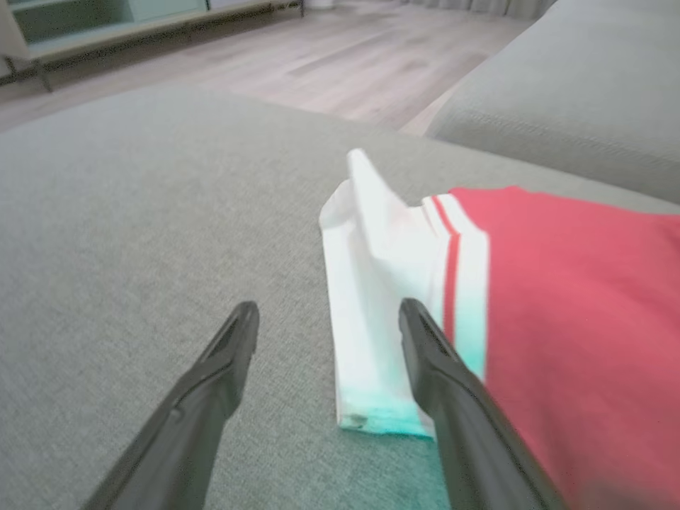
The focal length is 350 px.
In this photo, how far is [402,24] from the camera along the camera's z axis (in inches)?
102.50

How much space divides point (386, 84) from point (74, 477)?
1.726 m

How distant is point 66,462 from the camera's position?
0.115 m

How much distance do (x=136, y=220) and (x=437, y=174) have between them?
0.684 feet

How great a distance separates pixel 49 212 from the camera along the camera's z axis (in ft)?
0.735

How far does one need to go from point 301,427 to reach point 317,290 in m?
0.066

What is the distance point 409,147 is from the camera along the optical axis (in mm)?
306

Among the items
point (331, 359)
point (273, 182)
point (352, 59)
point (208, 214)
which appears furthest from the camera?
point (352, 59)

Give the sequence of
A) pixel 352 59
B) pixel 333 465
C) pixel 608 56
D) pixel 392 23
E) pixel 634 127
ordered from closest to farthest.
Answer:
1. pixel 333 465
2. pixel 634 127
3. pixel 608 56
4. pixel 352 59
5. pixel 392 23

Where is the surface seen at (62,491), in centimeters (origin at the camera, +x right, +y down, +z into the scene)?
(-9.8, 8.3, 10.9)

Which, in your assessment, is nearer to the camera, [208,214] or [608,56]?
[208,214]

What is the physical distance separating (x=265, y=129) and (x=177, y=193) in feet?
0.407

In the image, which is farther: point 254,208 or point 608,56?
point 608,56

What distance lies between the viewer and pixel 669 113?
1.452 feet

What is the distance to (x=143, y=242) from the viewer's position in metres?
0.198

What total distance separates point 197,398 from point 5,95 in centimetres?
221.5

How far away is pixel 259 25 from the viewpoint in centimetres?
250.4

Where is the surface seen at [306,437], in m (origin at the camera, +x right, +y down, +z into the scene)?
(-0.012, 0.066, 0.121)

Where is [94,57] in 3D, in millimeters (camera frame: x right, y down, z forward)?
(-1361, -1098, 1919)

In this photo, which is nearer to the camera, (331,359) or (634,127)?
(331,359)

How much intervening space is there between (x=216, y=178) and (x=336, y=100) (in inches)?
52.07

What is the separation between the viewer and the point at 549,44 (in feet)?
2.210

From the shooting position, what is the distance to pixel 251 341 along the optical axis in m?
0.097
